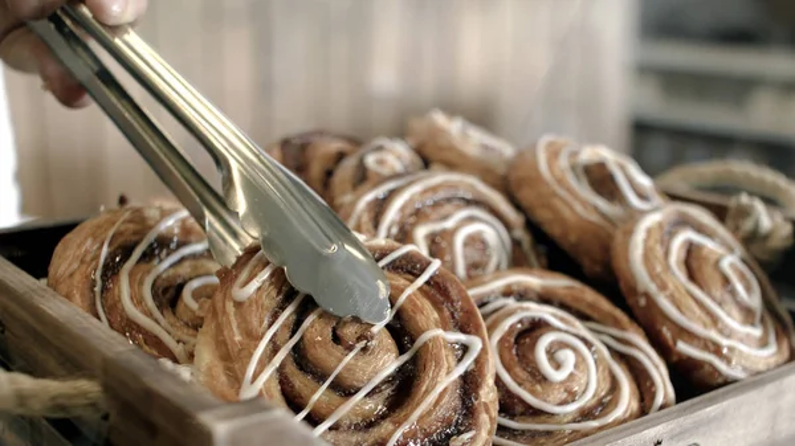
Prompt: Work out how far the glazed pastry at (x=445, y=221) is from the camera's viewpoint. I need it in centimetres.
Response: ~67.7 cm

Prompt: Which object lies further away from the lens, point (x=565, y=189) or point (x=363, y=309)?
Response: point (x=565, y=189)

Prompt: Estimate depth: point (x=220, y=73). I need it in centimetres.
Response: ~91.4 cm

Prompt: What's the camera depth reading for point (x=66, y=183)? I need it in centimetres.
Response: ~83.5 cm

